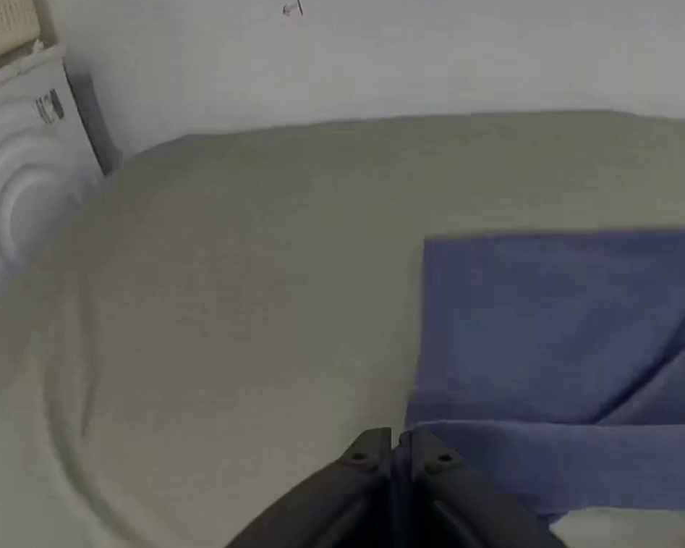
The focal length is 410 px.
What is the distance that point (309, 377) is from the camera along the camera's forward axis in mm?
335

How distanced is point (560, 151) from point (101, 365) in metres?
0.72

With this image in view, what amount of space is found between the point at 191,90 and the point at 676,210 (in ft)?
3.48

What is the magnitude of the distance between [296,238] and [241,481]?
0.30 meters

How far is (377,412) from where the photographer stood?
296mm

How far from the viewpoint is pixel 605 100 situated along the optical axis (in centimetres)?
76.7

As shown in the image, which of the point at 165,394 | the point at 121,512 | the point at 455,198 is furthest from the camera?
the point at 455,198

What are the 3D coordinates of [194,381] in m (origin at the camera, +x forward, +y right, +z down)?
(0.349, -0.134, 0.095)

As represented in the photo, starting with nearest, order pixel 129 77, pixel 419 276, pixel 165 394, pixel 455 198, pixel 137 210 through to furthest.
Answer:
1. pixel 165 394
2. pixel 419 276
3. pixel 455 198
4. pixel 137 210
5. pixel 129 77

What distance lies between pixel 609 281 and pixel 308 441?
298 millimetres

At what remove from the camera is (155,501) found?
0.860 feet

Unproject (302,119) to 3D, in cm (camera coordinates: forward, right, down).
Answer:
(95.4, -10.4, -37.4)

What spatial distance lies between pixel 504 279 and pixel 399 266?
0.373 ft

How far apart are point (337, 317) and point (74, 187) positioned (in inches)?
34.90

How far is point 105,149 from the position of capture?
3.591 ft

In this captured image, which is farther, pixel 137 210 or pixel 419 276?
pixel 137 210

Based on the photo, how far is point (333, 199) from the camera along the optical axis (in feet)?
1.88

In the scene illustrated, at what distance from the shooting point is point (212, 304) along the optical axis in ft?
1.41

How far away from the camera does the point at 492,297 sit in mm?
347

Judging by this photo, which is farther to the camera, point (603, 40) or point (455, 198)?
point (603, 40)

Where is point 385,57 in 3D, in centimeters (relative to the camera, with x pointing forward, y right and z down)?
(82.4, 8.4, -47.9)

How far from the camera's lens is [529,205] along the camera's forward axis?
483mm

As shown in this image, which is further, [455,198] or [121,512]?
[455,198]
